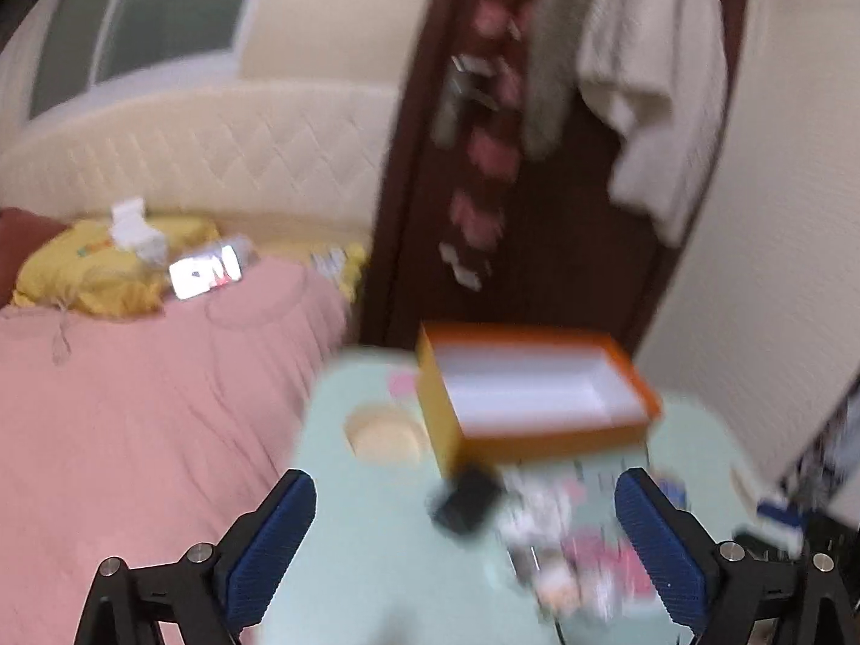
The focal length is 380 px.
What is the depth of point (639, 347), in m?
1.048
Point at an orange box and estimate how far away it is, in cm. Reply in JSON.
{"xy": [526, 396], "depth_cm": 42.6}
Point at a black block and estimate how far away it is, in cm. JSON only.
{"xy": [468, 500], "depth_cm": 26.6}
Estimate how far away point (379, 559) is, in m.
0.236
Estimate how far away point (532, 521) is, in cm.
26.6
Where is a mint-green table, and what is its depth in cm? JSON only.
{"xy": [399, 621], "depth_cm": 20.2}
